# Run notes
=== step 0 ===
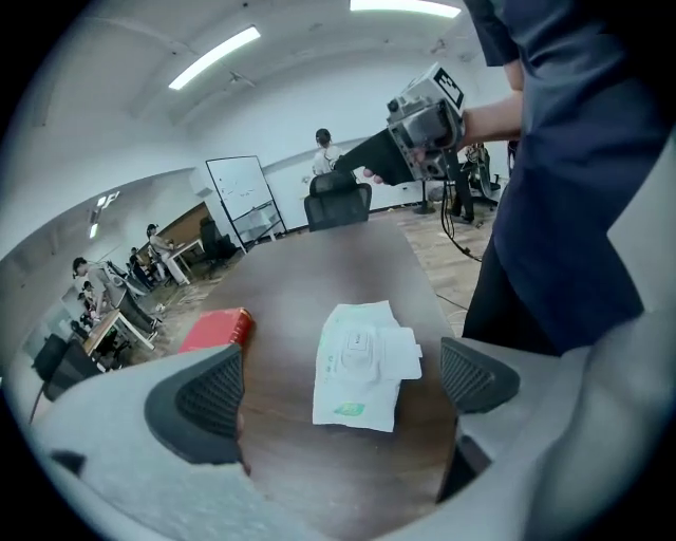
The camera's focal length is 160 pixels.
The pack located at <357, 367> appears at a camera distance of 205mm.
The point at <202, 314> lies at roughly 365mm from the camera.
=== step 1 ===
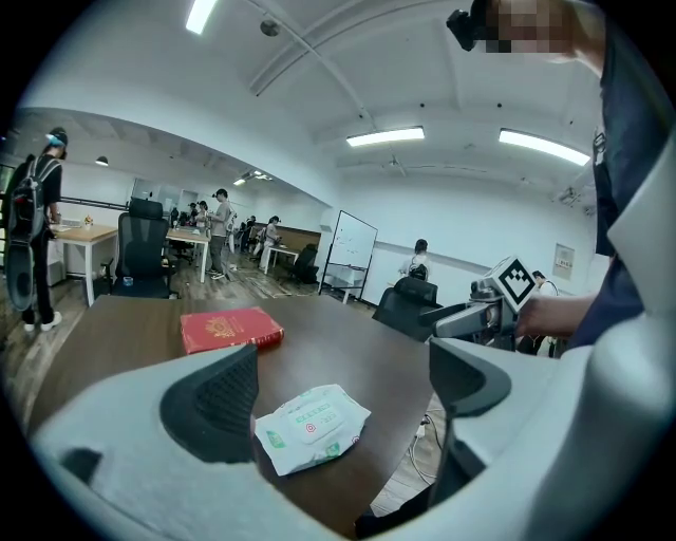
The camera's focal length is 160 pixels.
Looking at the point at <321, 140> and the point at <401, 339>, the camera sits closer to the point at <401, 339>.
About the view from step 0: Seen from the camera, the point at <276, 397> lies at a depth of 216mm.
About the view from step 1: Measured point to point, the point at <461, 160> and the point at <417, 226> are 1570mm apart.
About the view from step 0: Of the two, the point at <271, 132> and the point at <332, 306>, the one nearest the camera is the point at <332, 306>.
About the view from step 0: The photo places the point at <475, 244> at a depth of 1652mm.
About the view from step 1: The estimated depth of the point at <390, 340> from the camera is 685mm.
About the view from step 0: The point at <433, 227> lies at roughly 2220mm from the camera.
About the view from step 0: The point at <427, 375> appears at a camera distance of 200mm.
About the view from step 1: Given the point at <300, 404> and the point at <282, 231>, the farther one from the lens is the point at <282, 231>.
